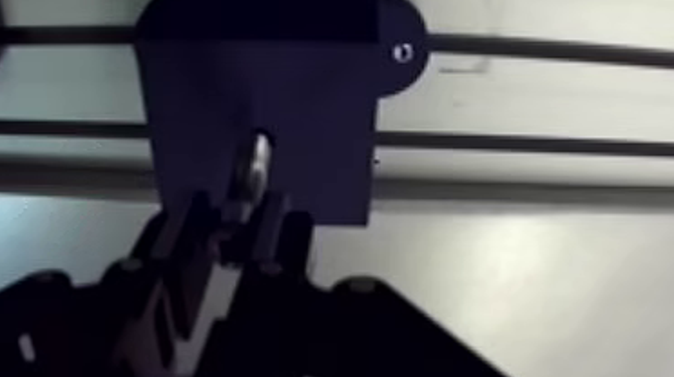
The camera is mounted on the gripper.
(1) What is the depth value of the surface at column 490, row 53?
[A] 11.0 inches
[B] 5.5 inches
[C] 2.8 inches
Solution: A
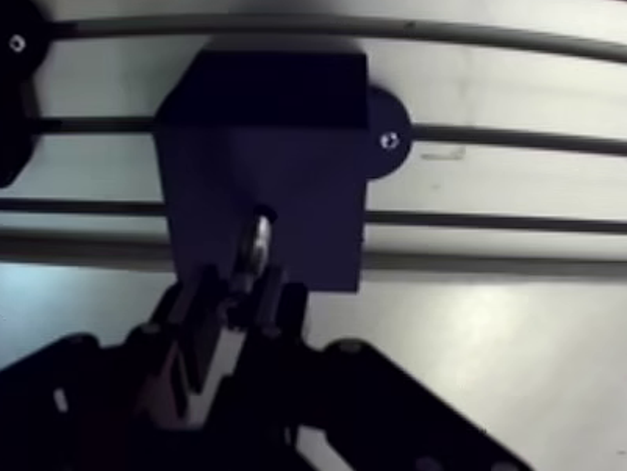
(2) What is the depth value of the surface at column 146, row 269?
[A] 6.9 inches
[B] 12.7 inches
Solution: B
